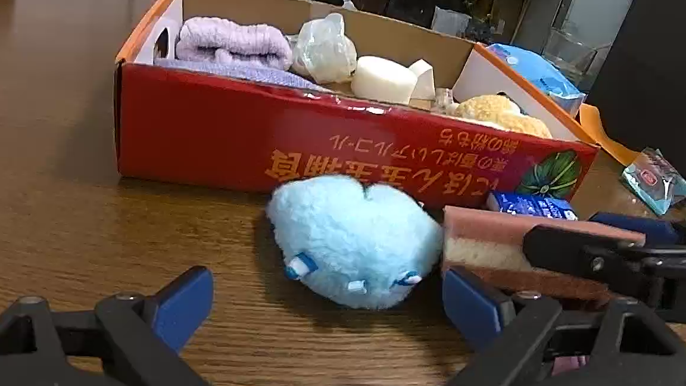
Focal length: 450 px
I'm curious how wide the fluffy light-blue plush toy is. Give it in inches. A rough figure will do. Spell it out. three inches
